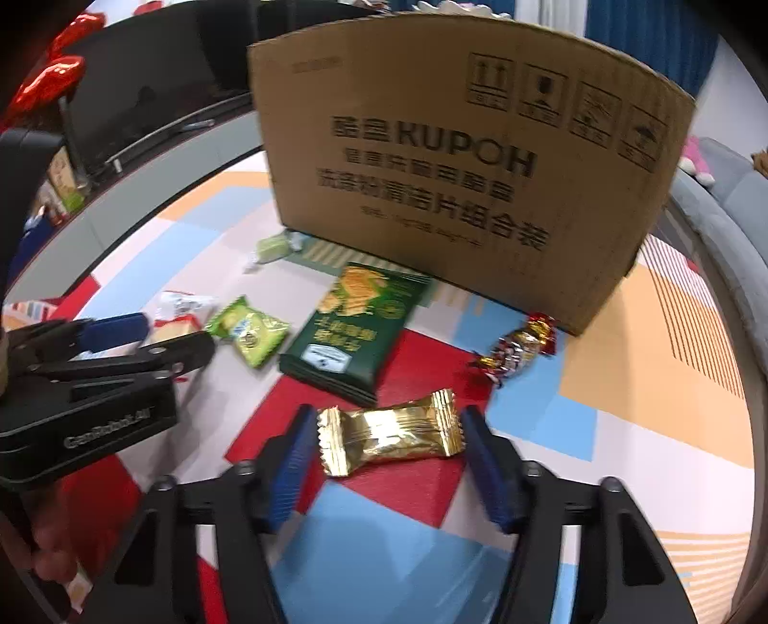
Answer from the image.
(1) Turn this photo 90° to the right: does the gold-wrapped snack end up below or above the red-gold candy at column 520, row 347?
Solution: above
(2) To push the gold-wrapped snack toward the pale green candy at column 270, row 247, which side of the gold-wrapped snack does my hand go on, left or right, from the camera's view?
Solution: right
(3) Compared with panning right, does panning the camera left carry less or more chance of the light green packet at column 247, row 330 blocking the middle of the view?
Solution: more
(4) Turning the picture 90 degrees clockwise into portrait, which half would hold the red-gold candy at column 520, row 347, the bottom or top?
Solution: bottom
